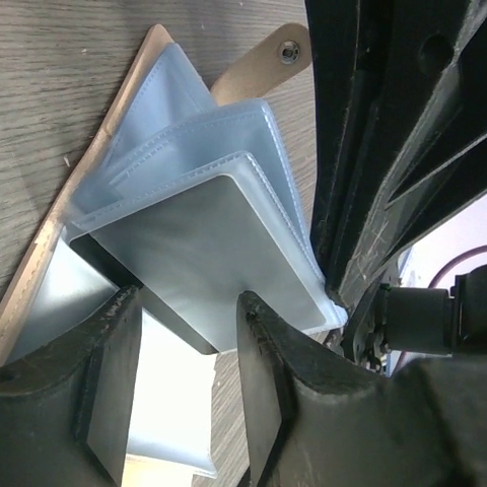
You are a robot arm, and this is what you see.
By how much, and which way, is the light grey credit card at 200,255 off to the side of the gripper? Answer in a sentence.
The off-center distance of the light grey credit card at 200,255 from the gripper centerline is 5 mm to the right.
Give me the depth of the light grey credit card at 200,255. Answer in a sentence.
The light grey credit card at 200,255 lies at roughly 137 mm from the camera.
